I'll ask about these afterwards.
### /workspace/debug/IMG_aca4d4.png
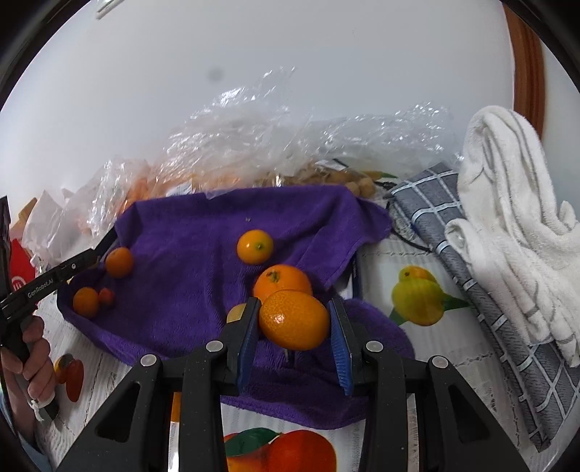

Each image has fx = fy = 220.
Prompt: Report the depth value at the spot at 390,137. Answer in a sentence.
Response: In this image, the depth of the spot at 390,137 is roughly 197 mm.

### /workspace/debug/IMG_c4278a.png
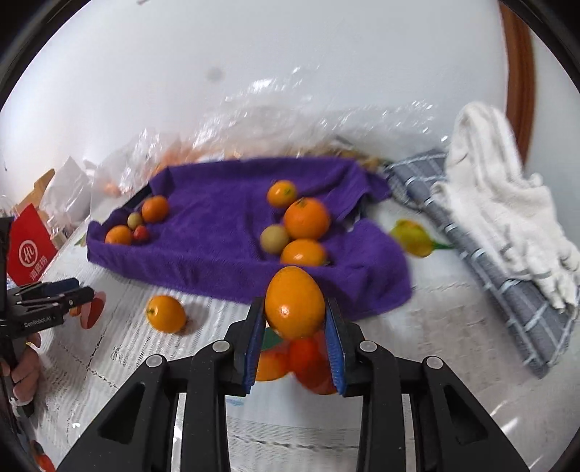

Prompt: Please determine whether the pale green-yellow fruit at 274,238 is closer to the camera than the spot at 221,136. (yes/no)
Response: Yes.

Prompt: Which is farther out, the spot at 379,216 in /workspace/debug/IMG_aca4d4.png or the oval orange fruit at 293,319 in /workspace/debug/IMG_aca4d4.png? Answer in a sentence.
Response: Given the spot at 379,216 in /workspace/debug/IMG_aca4d4.png and the oval orange fruit at 293,319 in /workspace/debug/IMG_aca4d4.png, the farther one from the lens is the spot at 379,216 in /workspace/debug/IMG_aca4d4.png.

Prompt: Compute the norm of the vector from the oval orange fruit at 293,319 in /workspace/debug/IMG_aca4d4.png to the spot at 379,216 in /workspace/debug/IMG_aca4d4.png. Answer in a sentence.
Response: As the crow flies, the oval orange fruit at 293,319 in /workspace/debug/IMG_aca4d4.png to the spot at 379,216 in /workspace/debug/IMG_aca4d4.png is 170 mm.

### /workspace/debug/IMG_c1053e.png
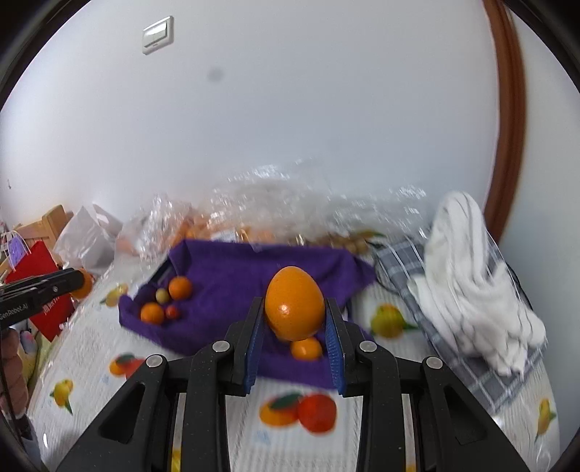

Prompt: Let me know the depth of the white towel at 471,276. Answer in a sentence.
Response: In this image, the depth of the white towel at 471,276 is roughly 214 mm.

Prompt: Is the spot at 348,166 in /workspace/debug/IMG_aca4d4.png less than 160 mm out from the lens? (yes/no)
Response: No.

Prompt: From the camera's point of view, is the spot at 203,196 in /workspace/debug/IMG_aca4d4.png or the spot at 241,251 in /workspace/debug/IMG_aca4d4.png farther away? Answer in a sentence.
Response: Of the spot at 241,251 in /workspace/debug/IMG_aca4d4.png and the spot at 203,196 in /workspace/debug/IMG_aca4d4.png, the more remote from the camera is the spot at 203,196 in /workspace/debug/IMG_aca4d4.png.

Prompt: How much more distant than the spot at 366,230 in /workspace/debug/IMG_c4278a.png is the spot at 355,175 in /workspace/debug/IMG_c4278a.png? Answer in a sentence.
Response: Behind the spot at 366,230 in /workspace/debug/IMG_c4278a.png, at a greater camera distance, sits the spot at 355,175 in /workspace/debug/IMG_c4278a.png, by 86 mm.

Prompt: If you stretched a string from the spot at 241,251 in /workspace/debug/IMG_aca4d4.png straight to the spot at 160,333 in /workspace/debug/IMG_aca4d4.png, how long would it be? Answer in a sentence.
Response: The estimated distance from the spot at 160,333 in /workspace/debug/IMG_aca4d4.png to the spot at 241,251 in /workspace/debug/IMG_aca4d4.png is 106 mm.

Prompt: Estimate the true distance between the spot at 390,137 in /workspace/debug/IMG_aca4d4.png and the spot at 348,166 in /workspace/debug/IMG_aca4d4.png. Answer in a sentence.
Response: The 3D distance between the spot at 390,137 in /workspace/debug/IMG_aca4d4.png and the spot at 348,166 in /workspace/debug/IMG_aca4d4.png comes to 81 mm.

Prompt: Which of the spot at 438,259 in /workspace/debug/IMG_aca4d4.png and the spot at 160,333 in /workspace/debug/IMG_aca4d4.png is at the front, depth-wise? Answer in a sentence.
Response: Between the spot at 438,259 in /workspace/debug/IMG_aca4d4.png and the spot at 160,333 in /workspace/debug/IMG_aca4d4.png, the one closer to the camera is the spot at 160,333 in /workspace/debug/IMG_aca4d4.png.

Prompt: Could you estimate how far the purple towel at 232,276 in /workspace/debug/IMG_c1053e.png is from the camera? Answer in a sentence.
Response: The photo places the purple towel at 232,276 in /workspace/debug/IMG_c1053e.png at a depth of 372 mm.

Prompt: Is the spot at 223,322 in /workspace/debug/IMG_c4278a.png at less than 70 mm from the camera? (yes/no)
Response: No.

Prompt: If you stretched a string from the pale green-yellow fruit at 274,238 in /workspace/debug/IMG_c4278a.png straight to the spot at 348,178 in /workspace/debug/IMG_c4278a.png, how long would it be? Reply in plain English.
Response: Straight-line distance, the pale green-yellow fruit at 274,238 in /workspace/debug/IMG_c4278a.png to the spot at 348,178 in /workspace/debug/IMG_c4278a.png: 143 mm.

